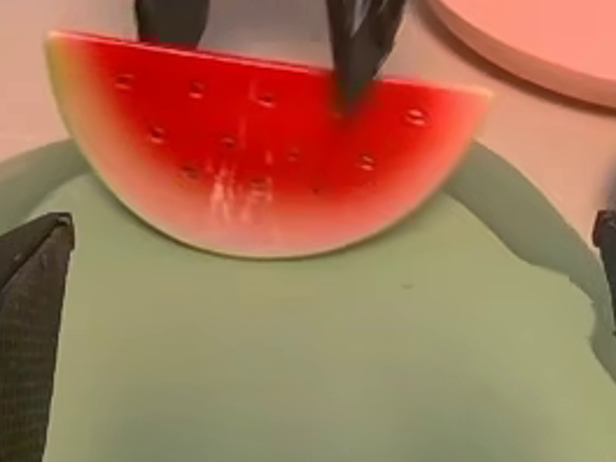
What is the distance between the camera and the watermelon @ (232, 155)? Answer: 27.2cm, roughly.
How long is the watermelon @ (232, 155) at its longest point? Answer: close to 11.1cm
